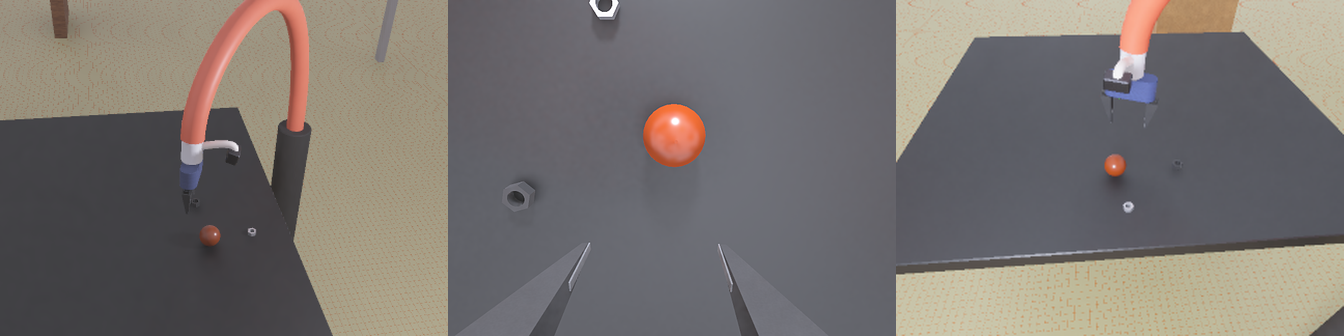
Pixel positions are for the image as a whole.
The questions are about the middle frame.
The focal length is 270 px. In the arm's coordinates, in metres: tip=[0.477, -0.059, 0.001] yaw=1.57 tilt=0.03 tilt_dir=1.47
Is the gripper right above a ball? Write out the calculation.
Ball: pixel (674, 135)
Going straight down, the gripper lands at: (655, 185)
Error right in the picture ≈ 0.011 m
Error up in the picture ≈ 0.048 m
Picture right, in the arm's axes = (cos(yaw), sin(yaw)) = (cos(1.57), sin(1.57)) = (0.001, 1.000)
Picture up, in the arm's axes = (-sin(yaw), cos(yaw)) = (-1.000, 0.001)
Move = error right × picture right + error up × picture up = 0.011 × (0.001, 1.000) + 0.048 × (-1.000, 0.001) = (-0.048, 0.011) m
New position = tip + move = (0.477, -0.059) + (-0.048, 0.011) = (0.429, -0.048) m
Length of the move = √((-0.048)² + 0.011²) = 0.049 m
Lined up (within 0.02 m)? 0.049 ≥ 0.02, so no
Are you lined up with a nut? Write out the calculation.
Nut: pixel (513, 201)
Going straight down, the gripper lands at: (655, 185)
Error right in the picture ≈ -0.110 m
Error up in the picture ≈ -0.012 m
Picture right, in the arm's axes = (cos(yaw), sin(yaw)) = (cos(1.57), sin(1.57)) = (0.001, 1.000)
Picture up, in the arm's axes = (-sin(yaw), cos(yaw)) = (-1.000, 0.001)
Move = error right × picture right + error up × picture up = -0.110 × (0.001, 1.000) + (-0.012) × (-1.000, 0.001) = (0.012, -0.110) m
New position = tip + move = (0.477, -0.059) + (0.012, -0.110) = (0.489, -0.169) m
Length of the move = √(0.012² + (-0.110)²) = 0.111 m
Lined up (within 0.02 m)? 0.111 ≥ 0.02, so no
